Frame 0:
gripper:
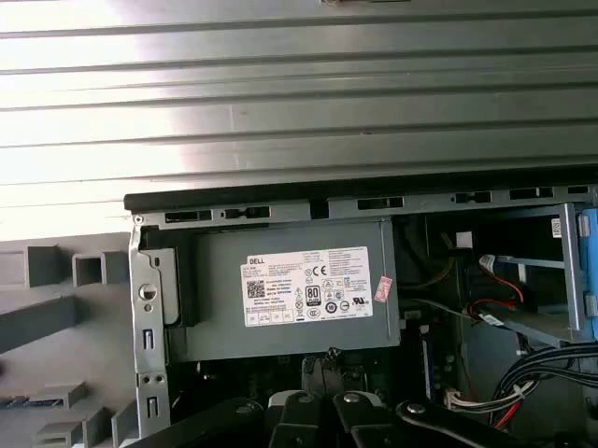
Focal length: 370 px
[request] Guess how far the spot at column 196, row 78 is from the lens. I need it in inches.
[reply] Around 15 inches
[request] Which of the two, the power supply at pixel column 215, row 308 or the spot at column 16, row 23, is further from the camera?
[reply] The spot at column 16, row 23
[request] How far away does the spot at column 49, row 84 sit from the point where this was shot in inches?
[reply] Around 15 inches
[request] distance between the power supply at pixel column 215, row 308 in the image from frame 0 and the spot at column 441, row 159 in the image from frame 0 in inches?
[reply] Around 11 inches
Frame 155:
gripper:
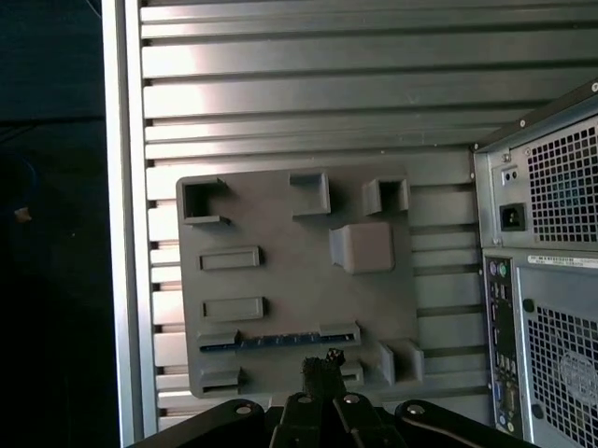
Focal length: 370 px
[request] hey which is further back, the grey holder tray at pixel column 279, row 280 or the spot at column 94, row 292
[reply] The spot at column 94, row 292
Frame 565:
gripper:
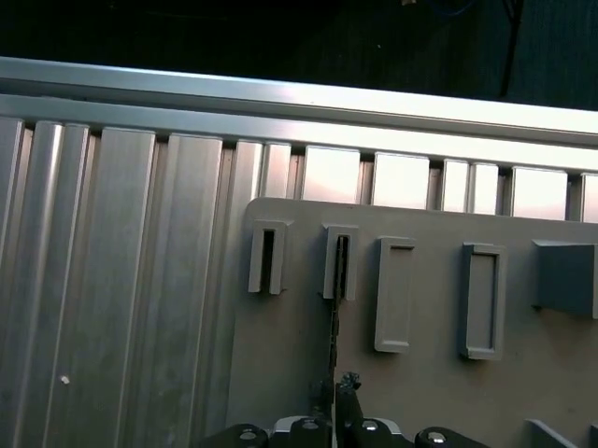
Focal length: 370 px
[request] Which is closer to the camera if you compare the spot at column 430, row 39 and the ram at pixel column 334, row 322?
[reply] The ram at pixel column 334, row 322
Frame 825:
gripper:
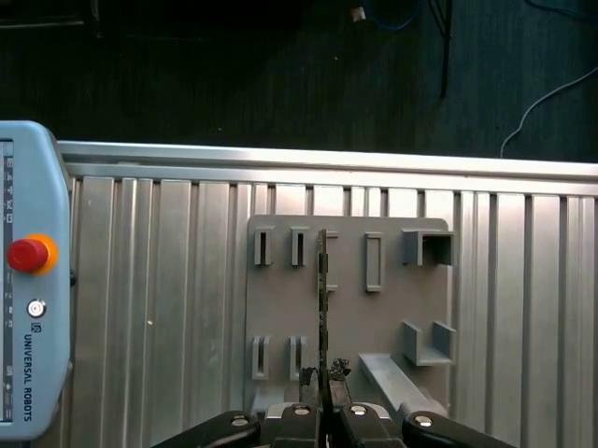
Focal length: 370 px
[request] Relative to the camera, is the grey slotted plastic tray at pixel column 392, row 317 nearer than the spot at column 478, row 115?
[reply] Yes
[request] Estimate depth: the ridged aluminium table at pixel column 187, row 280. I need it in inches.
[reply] Around 15 inches
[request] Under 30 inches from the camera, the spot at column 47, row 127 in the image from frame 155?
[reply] No
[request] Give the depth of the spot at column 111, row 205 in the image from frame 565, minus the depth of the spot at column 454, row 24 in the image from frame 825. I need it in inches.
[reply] -40 inches
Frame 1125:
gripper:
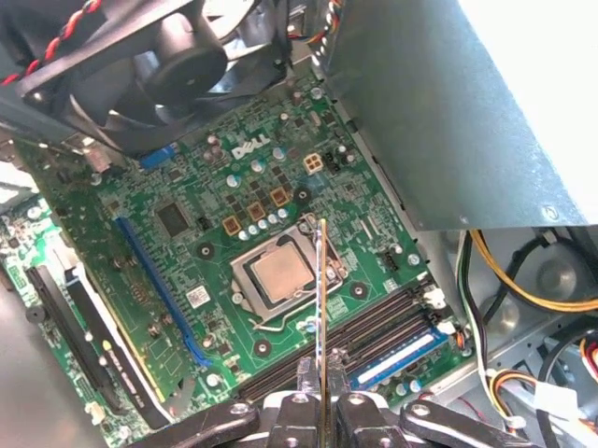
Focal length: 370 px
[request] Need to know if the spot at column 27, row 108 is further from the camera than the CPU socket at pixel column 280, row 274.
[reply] No
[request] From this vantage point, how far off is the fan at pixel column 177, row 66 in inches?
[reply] Around 5 inches
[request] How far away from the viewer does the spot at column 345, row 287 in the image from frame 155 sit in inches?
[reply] Around 14 inches
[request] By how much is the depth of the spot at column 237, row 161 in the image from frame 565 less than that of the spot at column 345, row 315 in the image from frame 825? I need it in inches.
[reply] 7 inches
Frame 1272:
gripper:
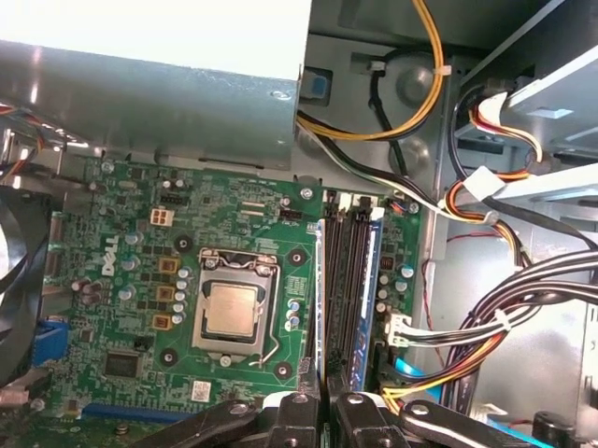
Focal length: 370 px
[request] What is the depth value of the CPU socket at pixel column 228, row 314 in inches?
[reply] Around 9 inches
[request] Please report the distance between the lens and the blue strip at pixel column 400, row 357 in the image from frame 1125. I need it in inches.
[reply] Around 9 inches
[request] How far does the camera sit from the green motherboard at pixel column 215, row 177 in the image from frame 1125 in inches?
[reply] Around 10 inches
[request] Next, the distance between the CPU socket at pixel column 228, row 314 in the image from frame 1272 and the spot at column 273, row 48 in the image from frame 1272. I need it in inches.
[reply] Around 7 inches
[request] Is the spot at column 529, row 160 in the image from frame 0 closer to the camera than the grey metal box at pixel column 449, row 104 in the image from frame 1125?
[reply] No
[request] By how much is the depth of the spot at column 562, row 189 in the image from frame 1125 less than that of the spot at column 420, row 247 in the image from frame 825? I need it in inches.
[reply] 9 inches
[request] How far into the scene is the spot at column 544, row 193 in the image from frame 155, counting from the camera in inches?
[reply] Around 11 inches
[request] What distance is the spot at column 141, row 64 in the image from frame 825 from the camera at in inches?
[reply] Around 46 inches
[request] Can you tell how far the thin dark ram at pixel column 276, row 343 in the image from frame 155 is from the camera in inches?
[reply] Around 13 inches
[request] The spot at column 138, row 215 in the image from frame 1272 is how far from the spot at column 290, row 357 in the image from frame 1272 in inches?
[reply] Around 5 inches
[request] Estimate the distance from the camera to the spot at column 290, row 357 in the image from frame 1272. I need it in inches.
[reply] Around 10 inches
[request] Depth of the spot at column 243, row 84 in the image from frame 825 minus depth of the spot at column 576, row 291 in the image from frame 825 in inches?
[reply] Around 31 inches
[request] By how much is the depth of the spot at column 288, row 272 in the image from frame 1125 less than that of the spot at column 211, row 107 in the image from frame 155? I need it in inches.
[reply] 4 inches
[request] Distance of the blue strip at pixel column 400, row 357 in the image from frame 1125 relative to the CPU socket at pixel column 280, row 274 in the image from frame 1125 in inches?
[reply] Around 4 inches
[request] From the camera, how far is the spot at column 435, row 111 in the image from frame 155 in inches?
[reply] Around 14 inches
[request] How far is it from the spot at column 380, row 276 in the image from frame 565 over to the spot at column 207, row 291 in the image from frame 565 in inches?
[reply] Around 4 inches
